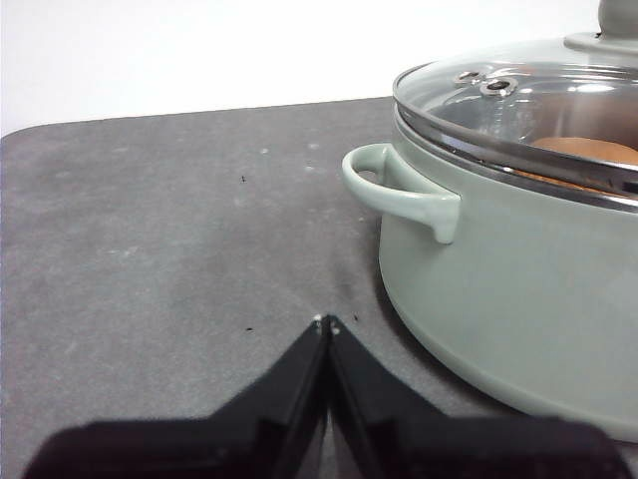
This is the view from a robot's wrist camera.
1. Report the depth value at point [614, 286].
17.0 cm.
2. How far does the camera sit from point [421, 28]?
73.0 cm.
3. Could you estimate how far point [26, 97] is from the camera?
66.7 cm.
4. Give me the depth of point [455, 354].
23.6 cm.
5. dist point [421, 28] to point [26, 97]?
61.0 cm.
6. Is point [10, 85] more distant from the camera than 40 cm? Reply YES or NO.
YES.
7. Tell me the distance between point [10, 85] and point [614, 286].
78.3 cm.
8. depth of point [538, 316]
19.3 cm.
